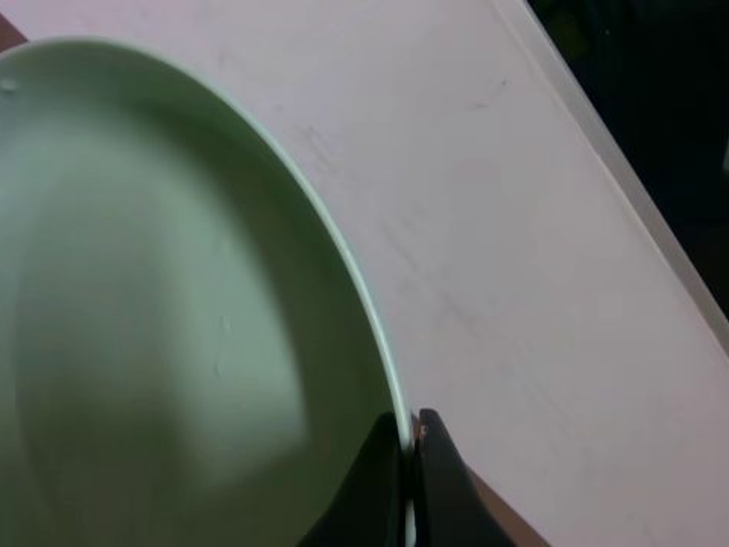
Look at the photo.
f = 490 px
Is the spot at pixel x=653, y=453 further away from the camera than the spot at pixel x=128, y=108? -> yes
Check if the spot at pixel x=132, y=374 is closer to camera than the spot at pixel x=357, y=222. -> yes
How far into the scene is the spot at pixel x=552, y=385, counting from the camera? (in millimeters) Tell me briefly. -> Roughly 573 mm from the viewpoint.
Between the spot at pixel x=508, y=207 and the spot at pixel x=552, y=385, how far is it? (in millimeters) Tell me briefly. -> It comes to 232 mm.
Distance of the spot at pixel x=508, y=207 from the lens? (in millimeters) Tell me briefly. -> About 486 mm.
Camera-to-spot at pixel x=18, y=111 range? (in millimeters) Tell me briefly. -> I'd estimate 158 mm.
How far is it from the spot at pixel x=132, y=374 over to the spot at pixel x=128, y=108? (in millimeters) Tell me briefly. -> Straight line: 81 mm.
